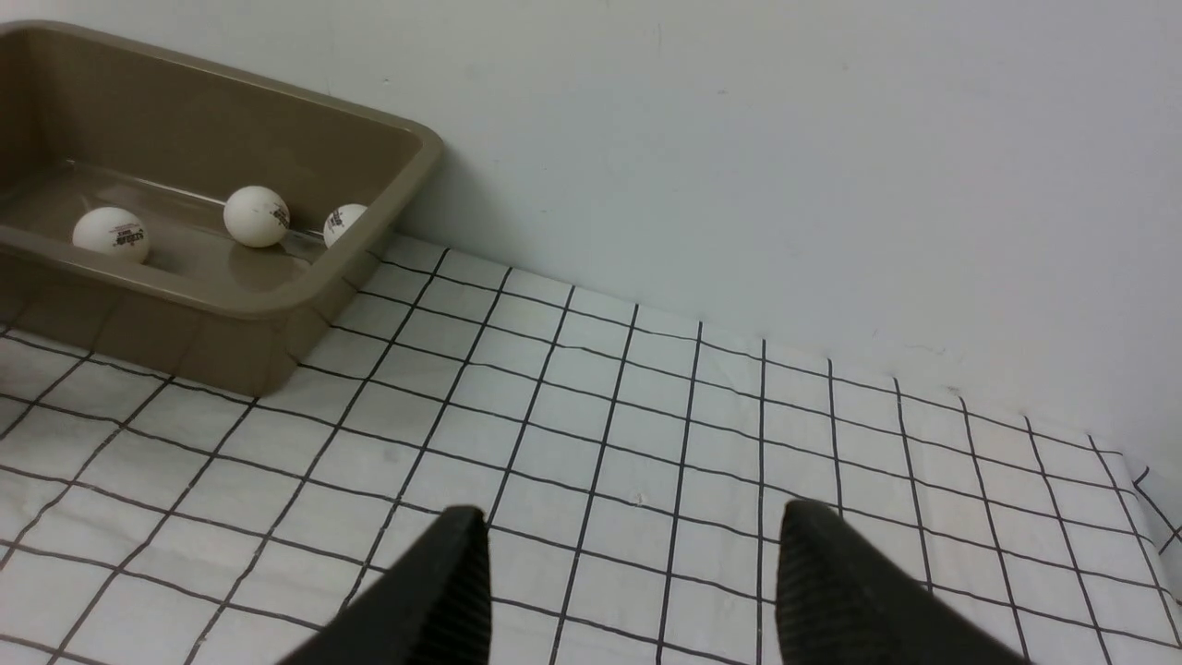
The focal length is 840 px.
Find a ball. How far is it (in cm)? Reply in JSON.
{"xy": [256, 218], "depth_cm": 53.5}
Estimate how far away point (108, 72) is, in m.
0.54
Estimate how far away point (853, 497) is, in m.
0.50
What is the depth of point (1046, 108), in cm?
47.6
